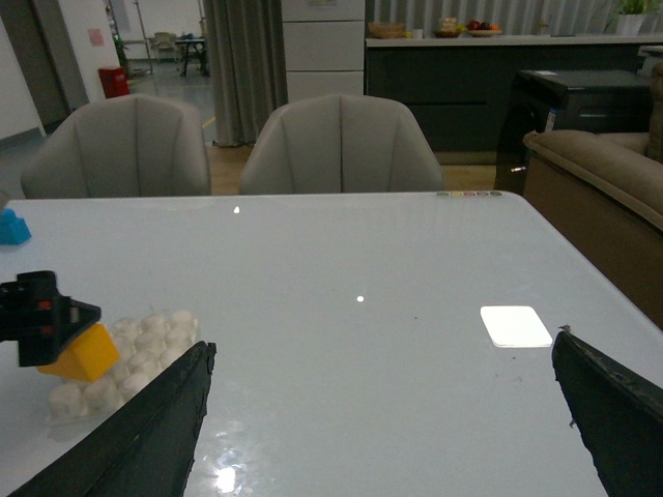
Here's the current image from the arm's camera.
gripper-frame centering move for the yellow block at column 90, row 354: left by 22.1 cm, down by 18.8 cm
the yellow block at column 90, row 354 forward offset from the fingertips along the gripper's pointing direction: 19.0 cm
